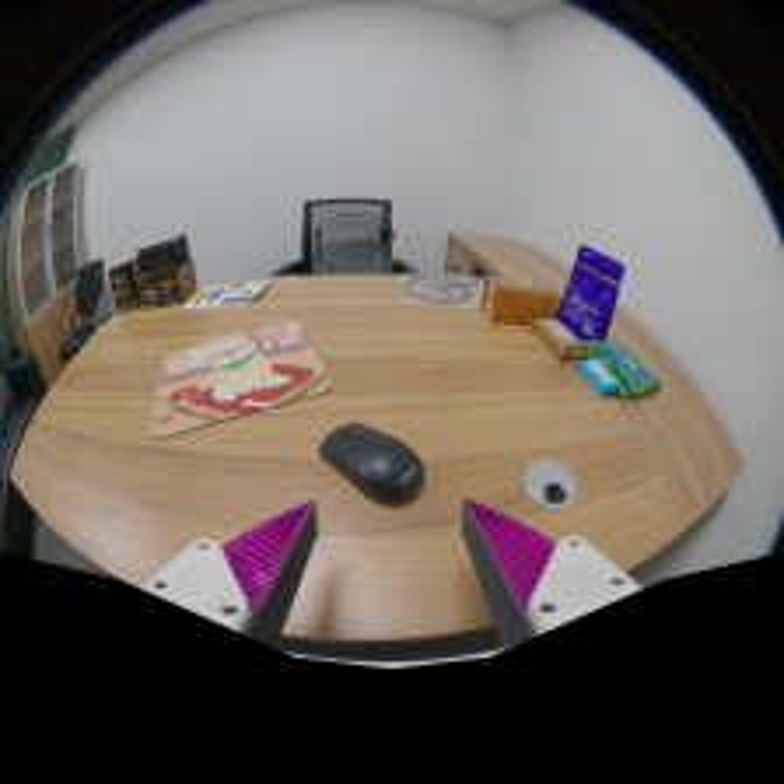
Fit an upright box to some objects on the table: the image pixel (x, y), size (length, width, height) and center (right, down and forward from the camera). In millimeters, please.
black computer mouse: [372, 460], [100, 56, 31], [-20, 68, 289] mm

